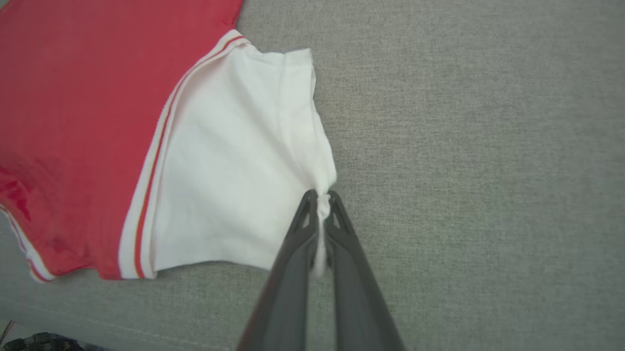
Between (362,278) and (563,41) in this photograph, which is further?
(563,41)

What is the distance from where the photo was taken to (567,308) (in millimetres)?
97

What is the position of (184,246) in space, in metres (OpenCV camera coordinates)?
(-0.065, 0.037, 0.122)

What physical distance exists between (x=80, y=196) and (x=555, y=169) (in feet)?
0.846

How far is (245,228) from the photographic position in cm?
11.4

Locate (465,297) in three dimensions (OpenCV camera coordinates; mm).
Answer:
(69, 55, 104)

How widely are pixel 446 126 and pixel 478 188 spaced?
0.037m

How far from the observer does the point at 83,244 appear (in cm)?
12.8

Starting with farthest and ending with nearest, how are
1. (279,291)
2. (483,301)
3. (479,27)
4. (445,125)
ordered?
(479,27)
(445,125)
(483,301)
(279,291)

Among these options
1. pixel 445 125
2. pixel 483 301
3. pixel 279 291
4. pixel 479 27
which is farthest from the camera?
pixel 479 27

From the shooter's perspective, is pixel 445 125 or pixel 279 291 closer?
pixel 279 291

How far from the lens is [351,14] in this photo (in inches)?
6.61

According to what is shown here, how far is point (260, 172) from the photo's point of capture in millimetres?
119

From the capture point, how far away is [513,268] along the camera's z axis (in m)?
0.105

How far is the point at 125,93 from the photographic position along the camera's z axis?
15.4cm

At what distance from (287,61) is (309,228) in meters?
0.105

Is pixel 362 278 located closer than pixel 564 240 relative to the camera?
Yes

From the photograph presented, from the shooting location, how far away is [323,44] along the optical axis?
16.0cm

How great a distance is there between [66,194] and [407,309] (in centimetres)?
19.7

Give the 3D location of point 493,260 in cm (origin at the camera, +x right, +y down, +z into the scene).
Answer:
(8.3, 3.9, 10.7)

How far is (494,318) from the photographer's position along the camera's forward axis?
3.94 inches

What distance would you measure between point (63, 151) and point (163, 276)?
0.105 m

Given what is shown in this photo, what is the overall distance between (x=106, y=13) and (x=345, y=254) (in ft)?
0.841
